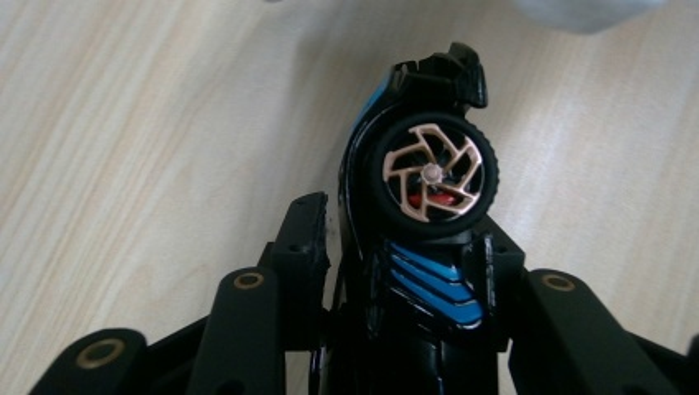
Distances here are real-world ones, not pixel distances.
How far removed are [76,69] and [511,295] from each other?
0.573ft

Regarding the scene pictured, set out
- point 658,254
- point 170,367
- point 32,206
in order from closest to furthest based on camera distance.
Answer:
1. point 170,367
2. point 658,254
3. point 32,206

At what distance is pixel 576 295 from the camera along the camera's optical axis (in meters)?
0.065

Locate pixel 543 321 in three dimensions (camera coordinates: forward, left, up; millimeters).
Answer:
(61, -33, -21)

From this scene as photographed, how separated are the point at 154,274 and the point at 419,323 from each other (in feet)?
0.344

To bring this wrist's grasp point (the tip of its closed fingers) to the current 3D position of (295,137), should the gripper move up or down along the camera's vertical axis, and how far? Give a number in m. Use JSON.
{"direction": "up", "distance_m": 0.030}

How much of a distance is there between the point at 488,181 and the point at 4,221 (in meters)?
0.177

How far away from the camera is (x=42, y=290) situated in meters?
0.135

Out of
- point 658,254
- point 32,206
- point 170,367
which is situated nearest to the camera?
point 170,367

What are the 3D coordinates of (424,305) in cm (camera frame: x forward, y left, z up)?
(7.1, -1.5, -2.2)

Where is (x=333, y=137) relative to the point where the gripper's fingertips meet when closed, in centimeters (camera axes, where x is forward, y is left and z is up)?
(1.7, 1.5, 2.9)

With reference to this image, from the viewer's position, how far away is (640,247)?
0.117 metres

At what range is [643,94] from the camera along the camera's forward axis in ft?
0.399

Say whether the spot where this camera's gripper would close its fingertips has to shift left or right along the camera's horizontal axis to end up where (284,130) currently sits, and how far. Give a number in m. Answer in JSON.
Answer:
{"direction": "left", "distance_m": 0.034}

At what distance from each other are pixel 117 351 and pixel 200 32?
0.409ft

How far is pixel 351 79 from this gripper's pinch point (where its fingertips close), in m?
0.055

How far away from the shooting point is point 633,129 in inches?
4.75

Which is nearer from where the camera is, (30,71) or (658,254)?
(658,254)

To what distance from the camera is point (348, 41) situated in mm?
133

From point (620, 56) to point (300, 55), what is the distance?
113mm

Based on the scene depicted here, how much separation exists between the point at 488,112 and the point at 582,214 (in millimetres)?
47

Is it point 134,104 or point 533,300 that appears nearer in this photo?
point 533,300

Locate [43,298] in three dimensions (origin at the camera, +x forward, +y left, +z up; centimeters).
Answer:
(13.4, 11.6, -3.8)

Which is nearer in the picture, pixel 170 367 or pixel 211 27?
pixel 170 367

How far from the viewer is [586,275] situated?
0.385 ft

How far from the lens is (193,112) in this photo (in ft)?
0.447

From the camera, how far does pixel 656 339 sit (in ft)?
0.372
